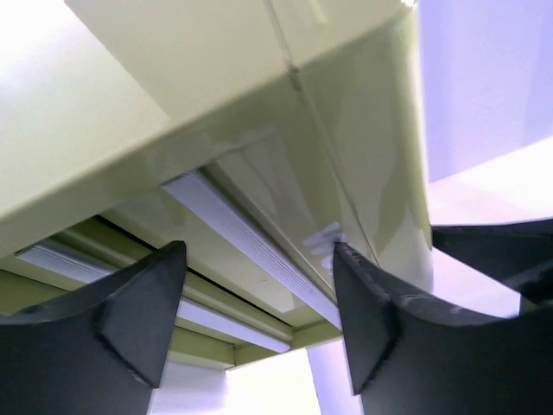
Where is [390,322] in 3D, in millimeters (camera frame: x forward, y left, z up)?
(74, -27, -25)

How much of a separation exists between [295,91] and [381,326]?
5.9 centimetres

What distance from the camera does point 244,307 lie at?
0.232 meters

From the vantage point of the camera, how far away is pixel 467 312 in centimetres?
7.2

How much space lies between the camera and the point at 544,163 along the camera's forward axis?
0.630 metres

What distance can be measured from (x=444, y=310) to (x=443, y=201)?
68.4 cm

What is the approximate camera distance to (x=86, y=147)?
9.3cm

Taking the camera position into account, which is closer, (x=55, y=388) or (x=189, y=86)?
(x=55, y=388)

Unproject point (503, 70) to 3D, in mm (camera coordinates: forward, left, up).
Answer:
(500, -348, 209)

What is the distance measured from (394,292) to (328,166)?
41 millimetres

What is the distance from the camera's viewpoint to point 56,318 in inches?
2.54

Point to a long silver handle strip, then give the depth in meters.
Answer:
[246, 246], 0.138 meters

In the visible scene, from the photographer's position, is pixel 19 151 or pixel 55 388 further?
pixel 19 151

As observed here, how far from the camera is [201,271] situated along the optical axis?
7.31 inches

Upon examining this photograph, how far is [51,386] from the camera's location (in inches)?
2.46

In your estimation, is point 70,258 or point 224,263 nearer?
point 70,258

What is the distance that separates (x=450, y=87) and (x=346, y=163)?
1.675 feet

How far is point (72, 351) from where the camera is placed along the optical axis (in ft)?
0.214
